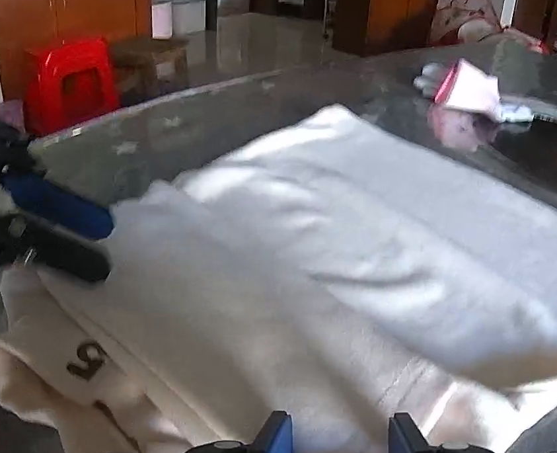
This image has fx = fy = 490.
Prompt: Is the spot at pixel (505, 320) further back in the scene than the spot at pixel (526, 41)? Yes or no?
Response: No

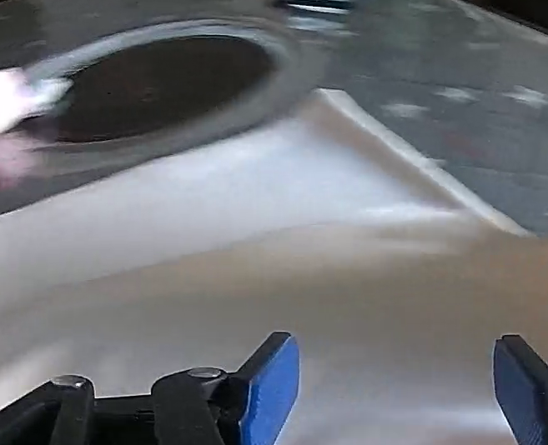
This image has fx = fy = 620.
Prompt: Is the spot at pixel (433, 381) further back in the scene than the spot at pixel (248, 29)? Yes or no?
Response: No

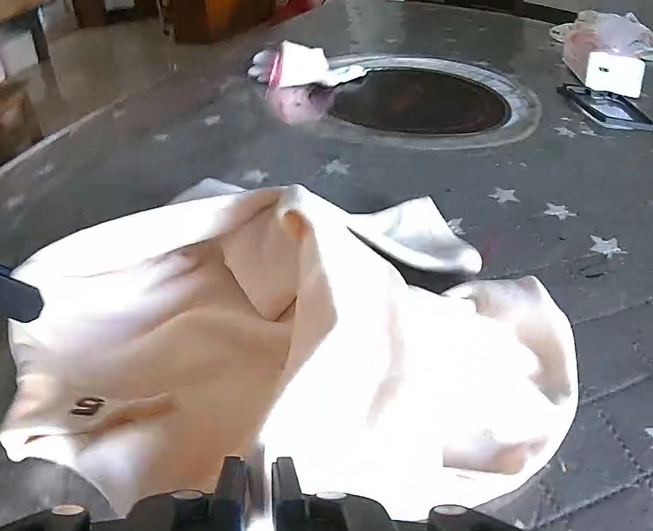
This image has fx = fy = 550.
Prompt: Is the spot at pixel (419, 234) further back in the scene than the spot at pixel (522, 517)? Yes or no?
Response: Yes

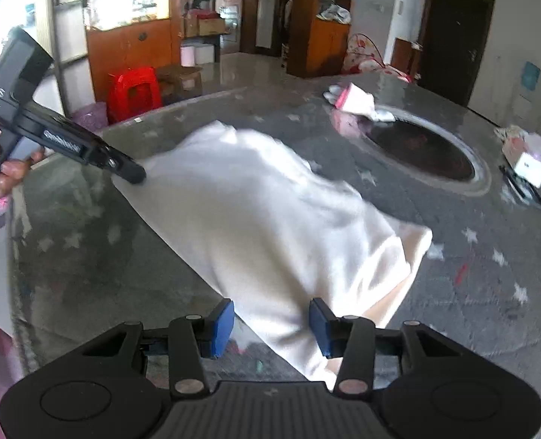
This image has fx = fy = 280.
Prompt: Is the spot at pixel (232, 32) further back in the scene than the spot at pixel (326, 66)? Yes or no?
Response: Yes

